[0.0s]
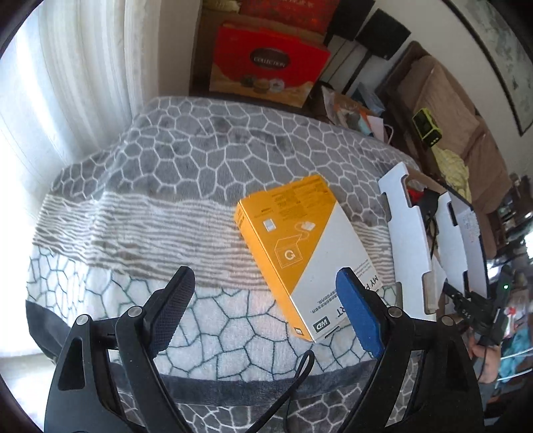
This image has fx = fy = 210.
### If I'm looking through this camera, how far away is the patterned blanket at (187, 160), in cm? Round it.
23

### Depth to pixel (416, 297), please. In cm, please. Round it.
19

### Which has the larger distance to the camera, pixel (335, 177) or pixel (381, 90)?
pixel (381, 90)

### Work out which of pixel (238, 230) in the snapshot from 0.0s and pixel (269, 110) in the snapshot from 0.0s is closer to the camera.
pixel (238, 230) in the snapshot from 0.0s

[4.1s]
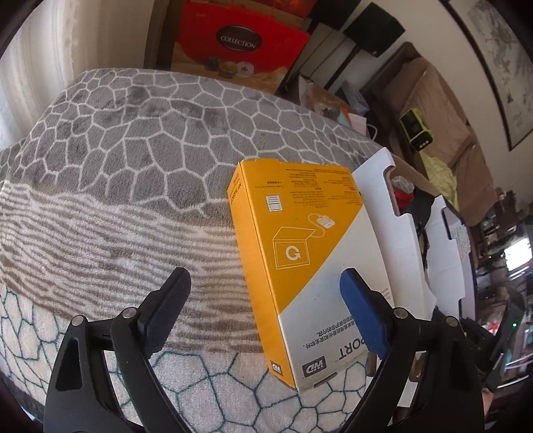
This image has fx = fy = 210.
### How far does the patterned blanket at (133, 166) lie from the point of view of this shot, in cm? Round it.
13

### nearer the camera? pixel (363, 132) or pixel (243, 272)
pixel (243, 272)

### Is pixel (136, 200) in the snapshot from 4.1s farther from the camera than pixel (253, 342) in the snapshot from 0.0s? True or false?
false

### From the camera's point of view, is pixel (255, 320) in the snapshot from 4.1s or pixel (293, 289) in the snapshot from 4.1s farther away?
pixel (255, 320) in the snapshot from 4.1s

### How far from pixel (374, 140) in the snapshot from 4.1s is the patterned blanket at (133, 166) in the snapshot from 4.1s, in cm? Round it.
80

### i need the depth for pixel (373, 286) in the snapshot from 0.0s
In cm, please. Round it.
18

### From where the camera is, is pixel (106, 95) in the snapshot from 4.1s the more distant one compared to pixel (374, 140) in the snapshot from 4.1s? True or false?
false

